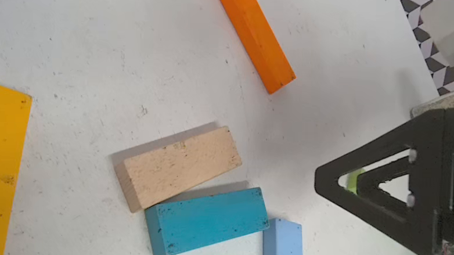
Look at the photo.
(1) What's the actual width across the pale wooden block seen at <166, 171>?
Solution: ~2.9 centimetres.
